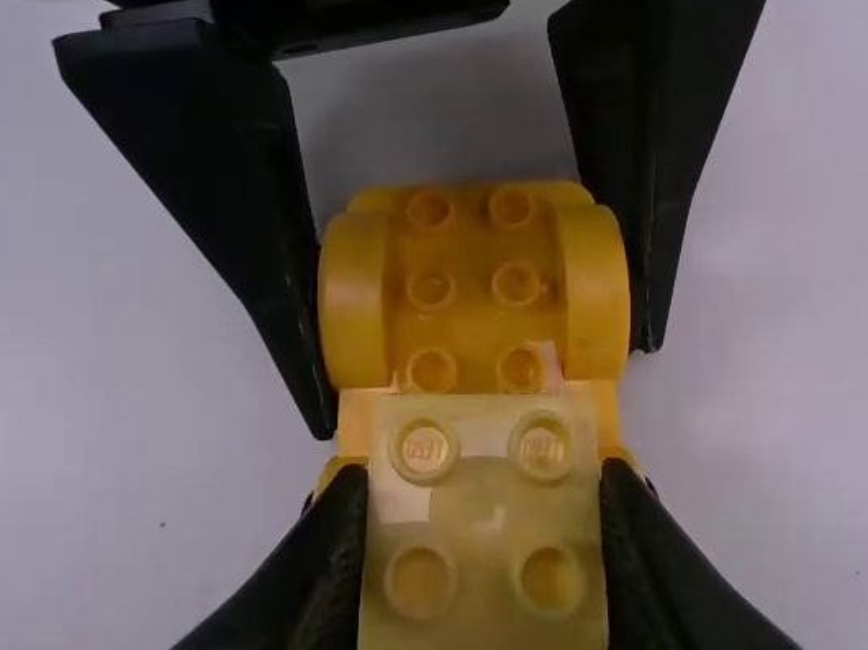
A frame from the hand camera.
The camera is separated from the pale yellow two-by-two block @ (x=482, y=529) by 9 centimeters.
